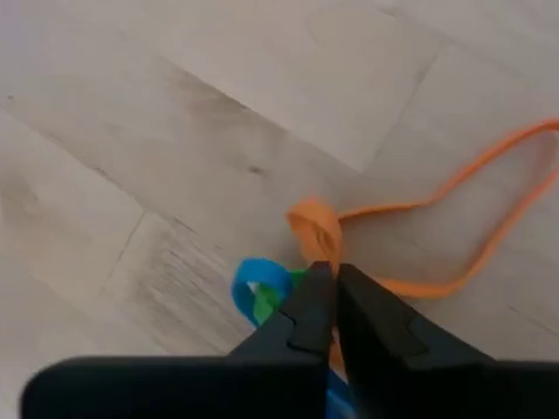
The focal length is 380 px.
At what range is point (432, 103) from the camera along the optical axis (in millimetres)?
111

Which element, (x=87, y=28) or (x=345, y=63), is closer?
(x=345, y=63)

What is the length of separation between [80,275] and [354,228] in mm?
100

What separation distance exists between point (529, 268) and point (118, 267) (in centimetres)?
13.3

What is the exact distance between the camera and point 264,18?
124mm

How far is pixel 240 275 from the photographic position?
0.115 metres

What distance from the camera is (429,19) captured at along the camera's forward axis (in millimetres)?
111

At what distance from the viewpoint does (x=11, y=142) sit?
0.148 meters

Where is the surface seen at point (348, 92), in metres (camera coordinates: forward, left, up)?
(0.117, -0.022, 0.037)

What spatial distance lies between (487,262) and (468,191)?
2.2 cm

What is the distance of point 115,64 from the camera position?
0.137 m

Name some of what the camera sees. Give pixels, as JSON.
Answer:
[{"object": "orange band", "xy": [452, 221]}]

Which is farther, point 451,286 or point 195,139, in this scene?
point 195,139

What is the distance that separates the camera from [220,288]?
127 mm

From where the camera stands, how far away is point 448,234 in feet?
0.360

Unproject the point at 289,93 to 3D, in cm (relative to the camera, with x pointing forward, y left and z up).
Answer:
(12.2, -0.3, 3.7)

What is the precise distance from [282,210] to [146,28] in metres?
0.081

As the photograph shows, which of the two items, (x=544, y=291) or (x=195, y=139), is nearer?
(x=544, y=291)
